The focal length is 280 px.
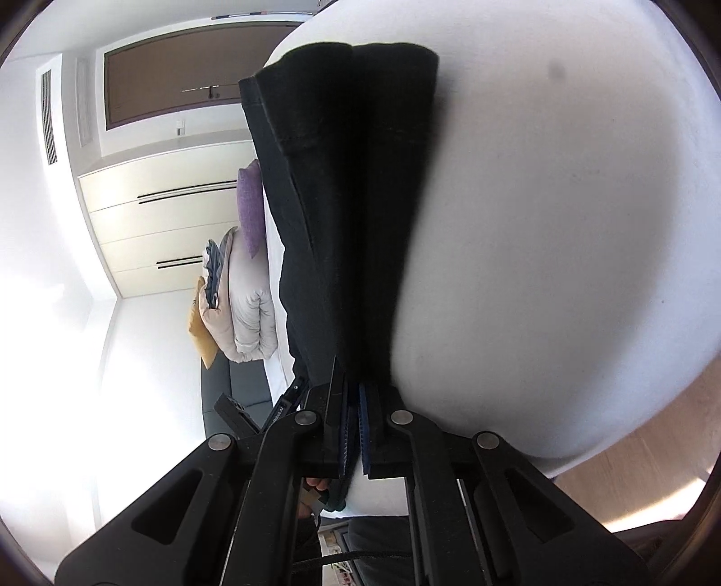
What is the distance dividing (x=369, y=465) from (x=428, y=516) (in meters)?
0.028

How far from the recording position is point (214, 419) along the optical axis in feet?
6.592

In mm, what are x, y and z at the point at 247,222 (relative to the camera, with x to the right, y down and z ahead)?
(-520, -364, 1250)

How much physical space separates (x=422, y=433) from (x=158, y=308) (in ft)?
11.812

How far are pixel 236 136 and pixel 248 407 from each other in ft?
8.218

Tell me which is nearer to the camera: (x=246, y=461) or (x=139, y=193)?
(x=246, y=461)

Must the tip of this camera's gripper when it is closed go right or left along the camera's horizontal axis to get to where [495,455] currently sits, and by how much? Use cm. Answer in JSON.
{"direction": "right", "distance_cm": 3.6}

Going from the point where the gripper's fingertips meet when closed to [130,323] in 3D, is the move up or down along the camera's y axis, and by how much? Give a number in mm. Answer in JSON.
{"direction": "down", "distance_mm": 256}

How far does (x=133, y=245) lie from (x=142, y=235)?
0.594 feet

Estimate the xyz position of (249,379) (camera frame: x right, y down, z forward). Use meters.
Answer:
(-0.913, 0.692, 2.230)

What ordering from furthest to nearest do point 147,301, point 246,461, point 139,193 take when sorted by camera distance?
point 147,301 > point 139,193 > point 246,461

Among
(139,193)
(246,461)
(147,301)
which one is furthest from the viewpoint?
(147,301)

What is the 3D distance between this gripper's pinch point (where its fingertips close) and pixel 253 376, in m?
2.384

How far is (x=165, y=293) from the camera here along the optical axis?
2911mm

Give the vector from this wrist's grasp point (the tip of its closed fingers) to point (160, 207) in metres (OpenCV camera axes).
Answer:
(-1.854, -0.901, 1.965)

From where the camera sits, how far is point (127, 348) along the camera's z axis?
2321 millimetres

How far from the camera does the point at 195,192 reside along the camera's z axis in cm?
215.5

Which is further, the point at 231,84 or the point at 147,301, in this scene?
the point at 147,301

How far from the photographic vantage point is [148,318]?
2644mm

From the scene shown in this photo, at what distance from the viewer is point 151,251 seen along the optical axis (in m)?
2.388

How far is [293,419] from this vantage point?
0.256 ft

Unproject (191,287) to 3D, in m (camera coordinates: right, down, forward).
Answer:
(-1.970, -0.133, 2.977)

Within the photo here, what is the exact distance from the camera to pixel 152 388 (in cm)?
214.6

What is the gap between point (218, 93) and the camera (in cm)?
192.5

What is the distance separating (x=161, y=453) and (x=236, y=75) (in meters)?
3.519

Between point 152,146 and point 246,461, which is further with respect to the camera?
point 152,146

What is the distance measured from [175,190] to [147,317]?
5.126 ft
